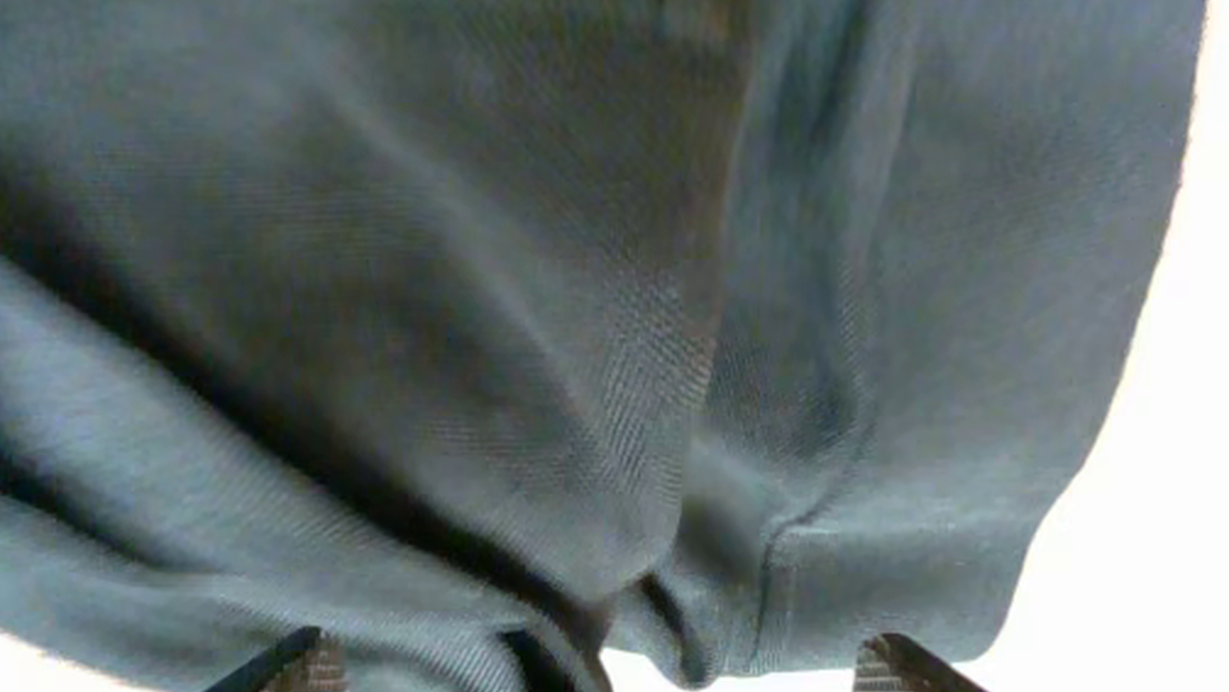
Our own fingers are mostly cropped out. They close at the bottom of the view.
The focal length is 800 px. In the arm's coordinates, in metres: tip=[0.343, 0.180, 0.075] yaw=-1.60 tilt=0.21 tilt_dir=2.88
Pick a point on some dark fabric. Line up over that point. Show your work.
Dark fabric: pixel (741, 348)
Going straight down, the gripper lands at: (618, 329)
Gap right in the picture ~ 0.023 m
Gap up in the picture ~ 0.005 m (as if seen from straight overhead; perspective puts the point's pixel below the landing spot)
Picture right, in the arm's axes = (cos(yaw), sin(yaw)) = (cos(-1.60), sin(-1.60)) = (-0.029, -1.000)
Picture up, in the arm's axes = (-sin(yaw), cos(yaw)) = (1.000, -0.029)
Move = gap right * picture right + gap up * picture up = 0.023 * (-0.029, -1.000) + 0.005 * (1.000, -0.029) = (0.004, -0.023) m
Goal = tip + move = (0.343, 0.180) + (0.004, -0.023) = (0.347, 0.157) m
Length of the move = sqrt(0.004**2 + (-0.023)**2) = 0.023 m
Lined up before the move (within 0.02 m)? 0.023 >= 0.02, so no
